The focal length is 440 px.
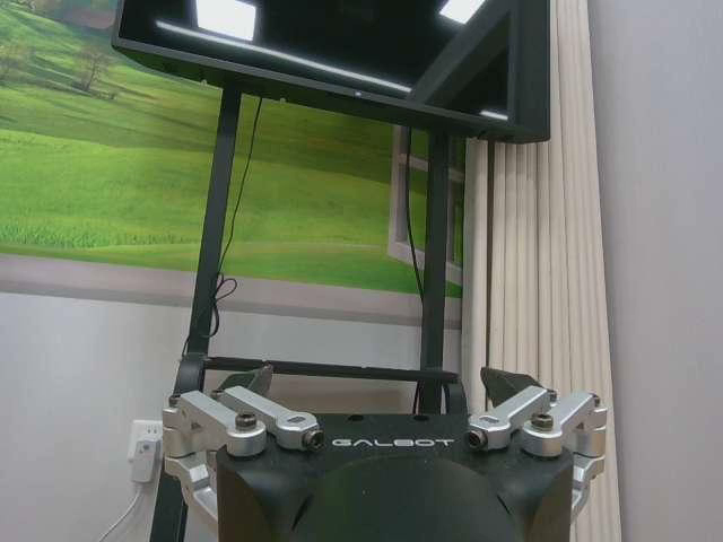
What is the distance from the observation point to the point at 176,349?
1017 millimetres

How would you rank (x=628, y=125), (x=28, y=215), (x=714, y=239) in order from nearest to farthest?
1. (x=714, y=239)
2. (x=28, y=215)
3. (x=628, y=125)

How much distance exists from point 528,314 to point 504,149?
42.5 cm

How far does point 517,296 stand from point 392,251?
33.3 cm

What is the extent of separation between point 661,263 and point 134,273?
1219mm

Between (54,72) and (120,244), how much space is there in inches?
17.76

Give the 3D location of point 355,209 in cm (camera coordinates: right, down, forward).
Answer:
(-0.3, -17.2, 116.6)

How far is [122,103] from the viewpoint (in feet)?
3.526

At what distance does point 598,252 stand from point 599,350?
252 mm

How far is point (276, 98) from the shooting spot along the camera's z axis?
967mm

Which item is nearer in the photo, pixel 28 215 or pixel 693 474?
pixel 693 474

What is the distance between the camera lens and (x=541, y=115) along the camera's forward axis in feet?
3.475

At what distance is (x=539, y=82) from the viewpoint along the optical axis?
1068mm

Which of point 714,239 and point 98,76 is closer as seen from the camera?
point 714,239

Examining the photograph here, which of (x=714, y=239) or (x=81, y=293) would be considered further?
(x=81, y=293)

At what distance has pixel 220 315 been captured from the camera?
1.053 meters

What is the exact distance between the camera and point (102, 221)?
1023 mm

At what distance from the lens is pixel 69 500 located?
3.033 feet

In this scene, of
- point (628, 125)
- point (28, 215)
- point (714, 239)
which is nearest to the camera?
point (714, 239)

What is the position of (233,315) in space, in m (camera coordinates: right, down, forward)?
(-0.295, 0.098, 1.059)

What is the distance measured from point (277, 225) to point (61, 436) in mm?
665

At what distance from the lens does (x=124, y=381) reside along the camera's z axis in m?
0.983

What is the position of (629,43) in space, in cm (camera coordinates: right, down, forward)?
(72.2, -61.3, 115.5)
